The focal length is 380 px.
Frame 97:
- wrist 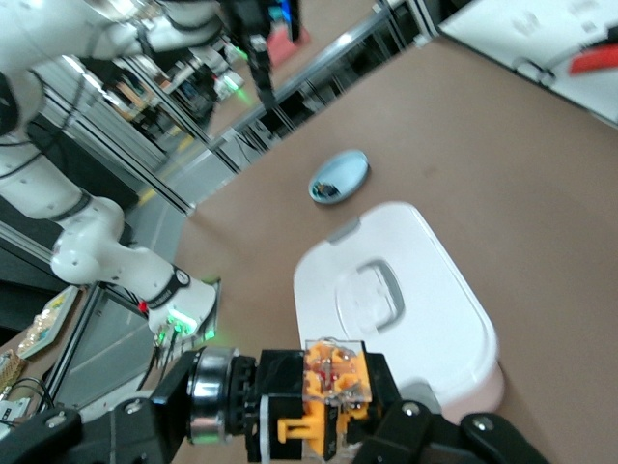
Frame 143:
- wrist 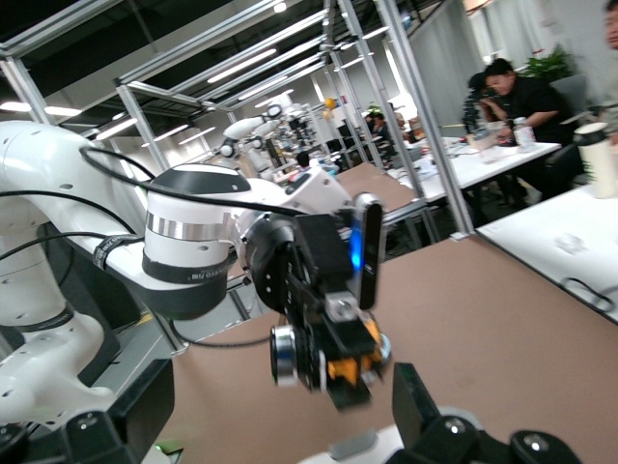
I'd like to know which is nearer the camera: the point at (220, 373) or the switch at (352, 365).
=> The switch at (352, 365).
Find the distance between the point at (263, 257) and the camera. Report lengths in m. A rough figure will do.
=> 0.36 meters.
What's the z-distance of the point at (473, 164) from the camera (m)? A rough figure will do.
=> 2.17 meters.
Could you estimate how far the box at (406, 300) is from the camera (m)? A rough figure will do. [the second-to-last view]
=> 0.47 meters.
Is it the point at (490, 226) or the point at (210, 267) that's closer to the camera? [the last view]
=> The point at (210, 267).
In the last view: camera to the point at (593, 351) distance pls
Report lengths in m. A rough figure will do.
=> 0.63 meters.
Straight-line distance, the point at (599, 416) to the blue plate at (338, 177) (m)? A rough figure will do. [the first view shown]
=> 0.73 meters.
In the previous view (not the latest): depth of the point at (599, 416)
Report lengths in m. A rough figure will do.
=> 0.41 meters.
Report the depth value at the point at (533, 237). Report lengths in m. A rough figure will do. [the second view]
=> 1.07 meters.
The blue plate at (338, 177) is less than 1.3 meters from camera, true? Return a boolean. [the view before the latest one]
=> True
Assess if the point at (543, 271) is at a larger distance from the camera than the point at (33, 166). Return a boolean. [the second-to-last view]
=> False
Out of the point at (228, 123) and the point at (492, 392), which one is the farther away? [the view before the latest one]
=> The point at (228, 123).
